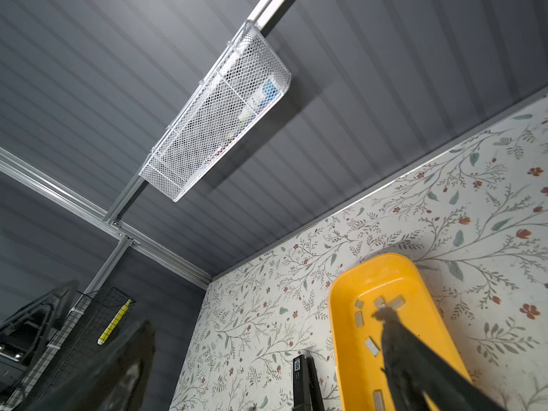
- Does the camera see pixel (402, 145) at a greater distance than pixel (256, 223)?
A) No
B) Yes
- A
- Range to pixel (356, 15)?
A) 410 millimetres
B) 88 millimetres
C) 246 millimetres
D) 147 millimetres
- A
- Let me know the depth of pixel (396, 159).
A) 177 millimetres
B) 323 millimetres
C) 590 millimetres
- C
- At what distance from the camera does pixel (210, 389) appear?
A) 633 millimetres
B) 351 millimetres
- A
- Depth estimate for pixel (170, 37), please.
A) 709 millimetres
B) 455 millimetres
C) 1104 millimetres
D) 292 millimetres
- B
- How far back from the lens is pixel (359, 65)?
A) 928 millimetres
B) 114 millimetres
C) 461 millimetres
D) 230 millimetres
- C
